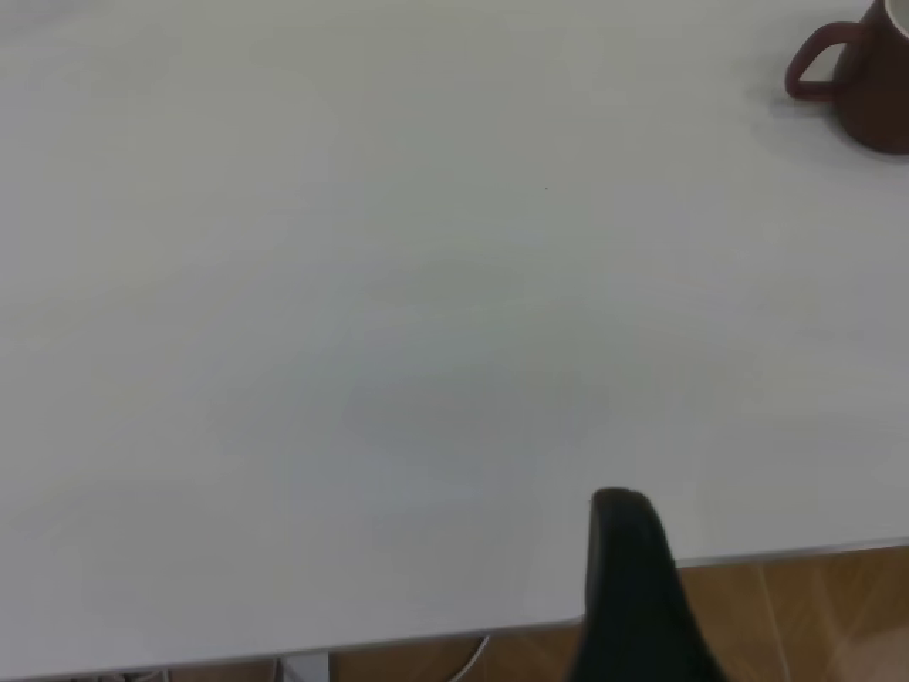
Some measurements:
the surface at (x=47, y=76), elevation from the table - 0.0 cm.
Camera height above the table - 43.7 cm.
